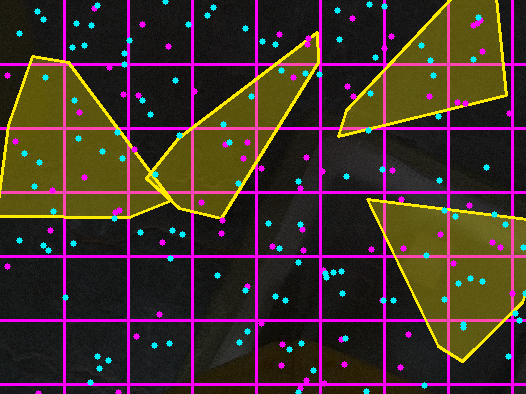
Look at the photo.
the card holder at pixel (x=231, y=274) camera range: 10.2 centimeters.
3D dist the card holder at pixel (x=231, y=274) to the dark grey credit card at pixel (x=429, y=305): 4.7 centimeters.
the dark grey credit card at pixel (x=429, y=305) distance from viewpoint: 9.0 centimeters.
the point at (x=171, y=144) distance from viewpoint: 11.0 centimeters.
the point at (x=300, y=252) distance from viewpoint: 9.8 centimeters.
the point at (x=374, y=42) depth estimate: 10.1 centimeters.
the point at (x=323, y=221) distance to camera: 9.8 centimeters.
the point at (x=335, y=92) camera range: 10.2 centimeters.
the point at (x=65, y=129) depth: 11.7 centimeters.
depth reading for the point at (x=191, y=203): 10.7 centimeters.
